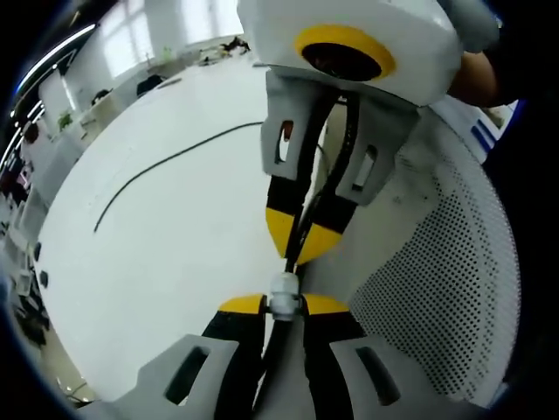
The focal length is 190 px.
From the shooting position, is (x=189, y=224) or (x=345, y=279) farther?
(x=189, y=224)

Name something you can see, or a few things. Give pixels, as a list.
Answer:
- cable gland (284, 291)

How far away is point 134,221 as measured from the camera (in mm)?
296

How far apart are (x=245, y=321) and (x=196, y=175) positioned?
0.349 m

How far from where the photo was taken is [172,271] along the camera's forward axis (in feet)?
0.816

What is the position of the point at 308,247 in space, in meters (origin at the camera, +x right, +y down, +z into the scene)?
(0.017, 0.023, 0.118)

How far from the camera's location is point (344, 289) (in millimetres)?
240

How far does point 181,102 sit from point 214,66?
667mm

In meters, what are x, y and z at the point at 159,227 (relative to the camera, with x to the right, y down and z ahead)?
(-0.230, 0.029, 0.291)

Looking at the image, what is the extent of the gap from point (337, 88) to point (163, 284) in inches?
12.81

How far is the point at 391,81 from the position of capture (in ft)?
0.142

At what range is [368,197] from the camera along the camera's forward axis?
0.092 meters

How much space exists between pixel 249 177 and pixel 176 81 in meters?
1.060

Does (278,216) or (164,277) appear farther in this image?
(164,277)

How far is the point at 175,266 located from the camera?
0.253 m

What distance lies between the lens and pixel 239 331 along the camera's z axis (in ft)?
0.213

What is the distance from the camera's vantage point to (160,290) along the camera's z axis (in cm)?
23.1

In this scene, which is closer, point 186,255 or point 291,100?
point 291,100
